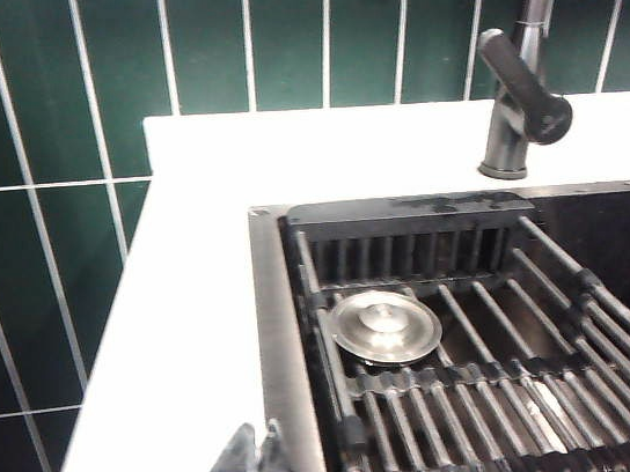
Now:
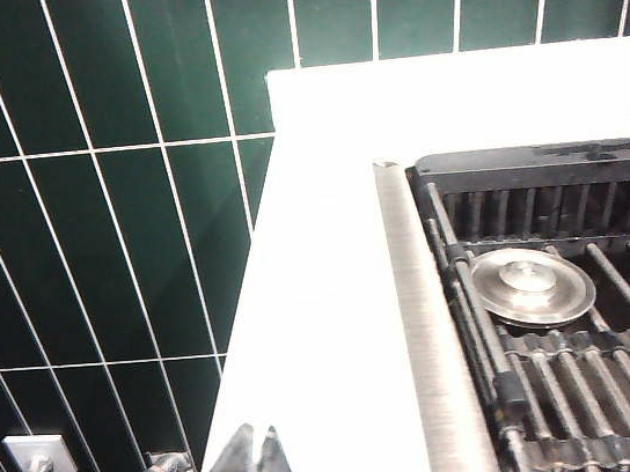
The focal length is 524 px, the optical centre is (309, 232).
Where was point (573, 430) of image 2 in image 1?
[417, 463]
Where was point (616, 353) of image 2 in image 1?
[457, 387]
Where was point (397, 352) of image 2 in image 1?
[254, 401]
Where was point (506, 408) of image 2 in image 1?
[349, 450]
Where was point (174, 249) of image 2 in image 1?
[43, 294]
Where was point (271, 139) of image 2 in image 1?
[148, 183]
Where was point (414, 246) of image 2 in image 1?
[279, 294]
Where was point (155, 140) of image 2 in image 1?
[24, 182]
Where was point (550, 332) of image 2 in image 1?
[403, 370]
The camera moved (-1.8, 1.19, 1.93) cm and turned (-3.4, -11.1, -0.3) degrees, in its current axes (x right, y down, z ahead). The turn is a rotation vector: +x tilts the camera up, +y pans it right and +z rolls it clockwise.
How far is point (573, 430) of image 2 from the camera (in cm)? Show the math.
In image 1: (417, 463)
Lens distortion: small
With the camera's turn undone = (417, 463) rotated by (3.4, 11.1, 0.3) degrees = (523, 440)
Disparity in x = 523 - 573 = -50 px
Pixels from centre = 523 - 309 = 214 px
Depth = (focal length * move right - pixels from centre * move ahead) / disparity = (524 * (-1.8) - 214 * 1.93) / (-50) = (-943.2 - 413.02) / (-50) = -1356.22 / (-50) = 27.1 cm
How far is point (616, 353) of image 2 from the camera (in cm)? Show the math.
In image 1: (457, 387)
Lens distortion: small
With the camera's turn undone = (457, 387) rotated by (3.4, 11.1, 0.3) degrees = (570, 365)
Disparity in x = 570 - 616 = -46 px
Pixels from centre = 570 - 309 = 261 px
Depth = (focal length * move right - pixels from centre * move ahead) / disparity = (524 * (-1.8) - 261 * 1.93) / (-46) = (-943.2 - 503.73) / (-46) = -1446.93 / (-46) = 31.5 cm
